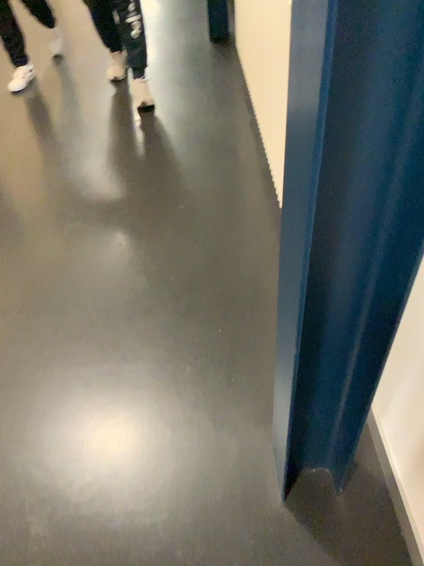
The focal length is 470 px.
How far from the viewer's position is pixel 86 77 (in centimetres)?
326

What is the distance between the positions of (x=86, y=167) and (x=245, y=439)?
1.68 meters

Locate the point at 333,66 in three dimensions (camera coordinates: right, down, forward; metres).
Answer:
(0.13, -0.24, 0.51)

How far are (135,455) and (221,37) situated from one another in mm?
3187

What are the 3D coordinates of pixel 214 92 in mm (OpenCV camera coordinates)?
(16, -1193, 2928)

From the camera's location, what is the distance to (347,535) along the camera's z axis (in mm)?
1160

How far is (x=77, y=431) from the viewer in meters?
1.40

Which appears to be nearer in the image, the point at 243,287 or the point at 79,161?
the point at 243,287

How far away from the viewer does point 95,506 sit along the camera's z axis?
49.4 inches

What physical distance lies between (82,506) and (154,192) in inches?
55.5

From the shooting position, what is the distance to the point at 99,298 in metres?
1.77

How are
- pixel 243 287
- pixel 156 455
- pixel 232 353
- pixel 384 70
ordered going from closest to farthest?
pixel 384 70 → pixel 156 455 → pixel 232 353 → pixel 243 287

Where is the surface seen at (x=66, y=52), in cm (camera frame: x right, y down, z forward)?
(-113, -178, 360)

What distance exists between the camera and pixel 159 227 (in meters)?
2.03

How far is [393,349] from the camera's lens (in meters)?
1.11

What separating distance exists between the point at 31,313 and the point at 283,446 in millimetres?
1137

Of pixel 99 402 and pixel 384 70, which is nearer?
pixel 384 70

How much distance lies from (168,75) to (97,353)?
2277 mm

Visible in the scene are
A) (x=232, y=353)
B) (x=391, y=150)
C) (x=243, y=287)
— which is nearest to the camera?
(x=391, y=150)

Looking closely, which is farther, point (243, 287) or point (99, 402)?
point (243, 287)

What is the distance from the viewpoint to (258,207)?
2.09 m

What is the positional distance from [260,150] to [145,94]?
37.7 inches

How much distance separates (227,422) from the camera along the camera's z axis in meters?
1.39
